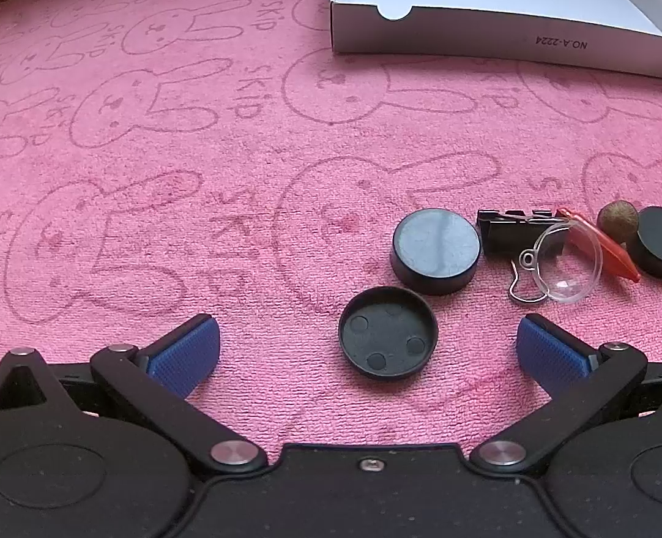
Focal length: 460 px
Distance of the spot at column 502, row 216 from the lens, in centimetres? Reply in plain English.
The camera sees the spot at column 502, row 216 at a depth of 16.8 centimetres.
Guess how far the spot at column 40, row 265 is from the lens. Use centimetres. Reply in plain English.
The spot at column 40, row 265 has a depth from the camera of 18.5 centimetres.
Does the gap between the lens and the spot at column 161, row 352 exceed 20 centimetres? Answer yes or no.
No
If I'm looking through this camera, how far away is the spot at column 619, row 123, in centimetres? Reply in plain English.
In this image, the depth of the spot at column 619, row 123 is roughly 22.0 centimetres.
